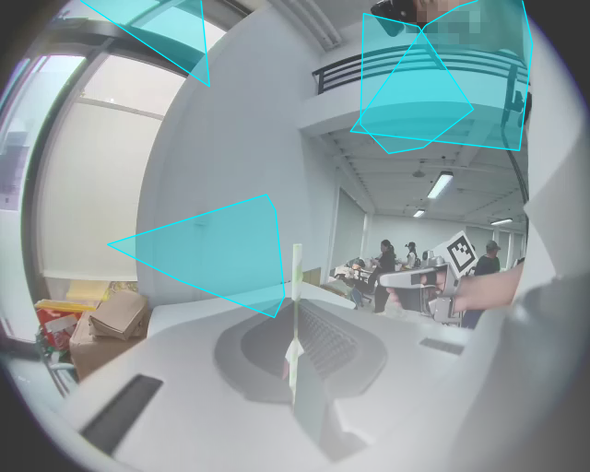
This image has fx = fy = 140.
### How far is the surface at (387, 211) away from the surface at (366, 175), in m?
2.62 metres

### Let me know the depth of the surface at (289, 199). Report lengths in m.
1.32 metres

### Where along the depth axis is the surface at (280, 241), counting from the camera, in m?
1.29 metres

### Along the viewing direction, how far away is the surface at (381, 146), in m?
1.61 metres

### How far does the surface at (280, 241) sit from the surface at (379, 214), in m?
4.82 metres

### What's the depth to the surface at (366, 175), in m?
2.69 metres

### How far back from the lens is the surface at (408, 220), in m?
4.19 metres

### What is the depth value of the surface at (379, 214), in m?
4.71 metres

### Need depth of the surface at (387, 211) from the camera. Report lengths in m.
4.50 metres

